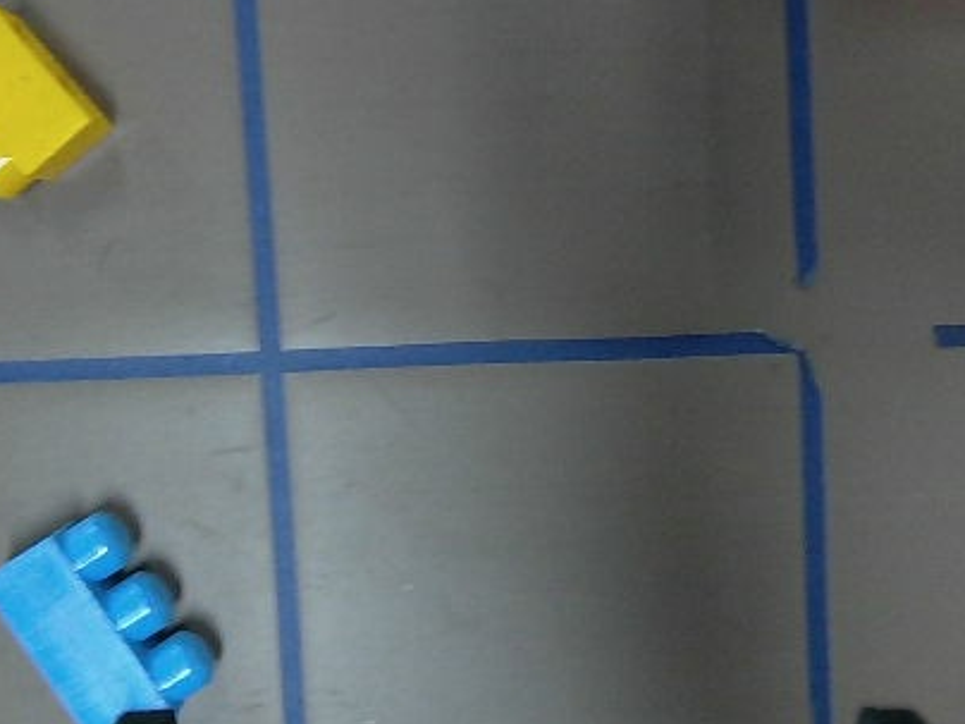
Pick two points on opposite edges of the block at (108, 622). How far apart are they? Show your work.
Real size ≈ 6.2 cm
Edges: (41, 671), (163, 583)
Size in pixels = √((163 - 41)² + (671 - 583)²) = 150 px
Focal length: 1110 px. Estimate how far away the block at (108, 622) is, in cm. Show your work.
Depth = focal length × real size / size in pixels = 1110 × 6.2 / 150 = 45.9 cm
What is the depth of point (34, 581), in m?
0.472
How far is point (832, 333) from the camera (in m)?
0.494
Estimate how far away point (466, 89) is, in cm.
48.6
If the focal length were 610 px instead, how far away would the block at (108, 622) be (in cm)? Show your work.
Depth = focal length × real size / size in pixels = 610 × 6.2 / 150 = 25.2 cm
